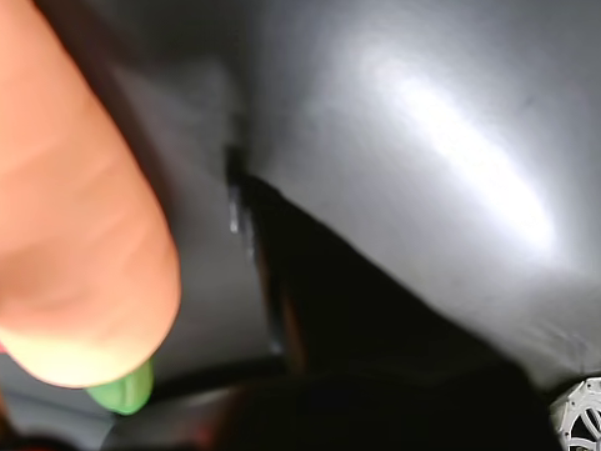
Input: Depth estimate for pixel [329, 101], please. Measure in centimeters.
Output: 11.7
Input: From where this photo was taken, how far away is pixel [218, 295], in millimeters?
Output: 169
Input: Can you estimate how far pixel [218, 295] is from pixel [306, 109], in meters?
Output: 0.075
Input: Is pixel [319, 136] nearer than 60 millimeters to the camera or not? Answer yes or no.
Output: no
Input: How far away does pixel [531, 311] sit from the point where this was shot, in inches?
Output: 8.4
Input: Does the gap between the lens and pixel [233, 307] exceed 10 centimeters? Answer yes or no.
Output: yes
